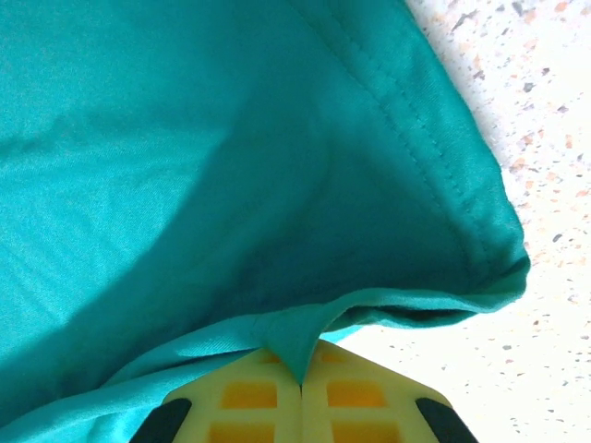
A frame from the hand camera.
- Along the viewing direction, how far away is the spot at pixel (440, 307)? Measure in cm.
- I'd say 11.1 centimeters.
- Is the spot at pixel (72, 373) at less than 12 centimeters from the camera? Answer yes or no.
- no
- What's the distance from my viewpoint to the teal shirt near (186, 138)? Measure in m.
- The depth is 0.114 meters.
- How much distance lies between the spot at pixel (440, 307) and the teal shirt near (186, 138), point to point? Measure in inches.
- That's roughly 3.7 inches.
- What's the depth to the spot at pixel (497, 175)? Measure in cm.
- Maybe 10.4 centimeters.
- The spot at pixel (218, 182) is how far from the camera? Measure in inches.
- 4.8 inches, roughly.
